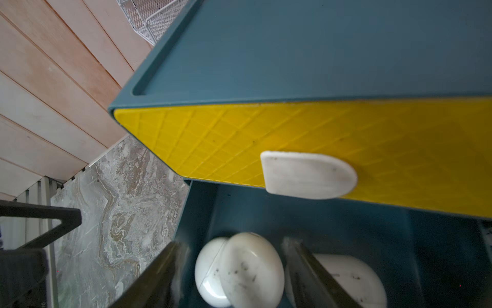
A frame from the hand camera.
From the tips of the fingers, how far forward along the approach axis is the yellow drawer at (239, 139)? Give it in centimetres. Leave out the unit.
0.7
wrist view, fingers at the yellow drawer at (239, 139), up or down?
up
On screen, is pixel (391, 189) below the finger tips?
no
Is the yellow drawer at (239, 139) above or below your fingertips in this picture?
above
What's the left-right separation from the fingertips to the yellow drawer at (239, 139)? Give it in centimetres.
0.1 right
